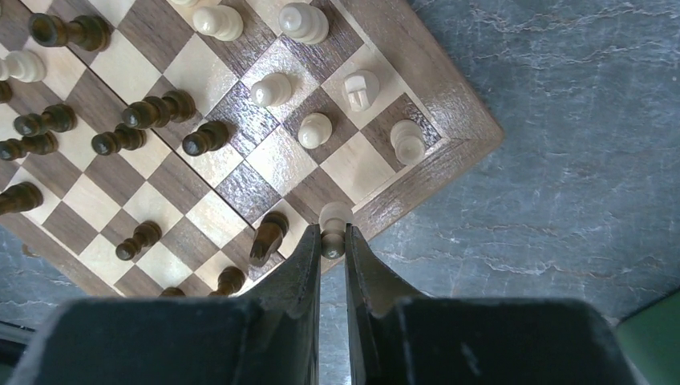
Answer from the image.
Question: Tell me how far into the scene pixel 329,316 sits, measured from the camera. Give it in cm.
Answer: Roughly 26.4 centimeters from the viewpoint.

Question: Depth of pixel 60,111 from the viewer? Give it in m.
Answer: It's 0.191 meters away.

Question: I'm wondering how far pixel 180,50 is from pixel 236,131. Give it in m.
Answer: Around 0.049 meters.

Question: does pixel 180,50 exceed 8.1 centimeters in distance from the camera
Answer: Yep.

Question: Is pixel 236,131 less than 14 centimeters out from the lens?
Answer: Nope.

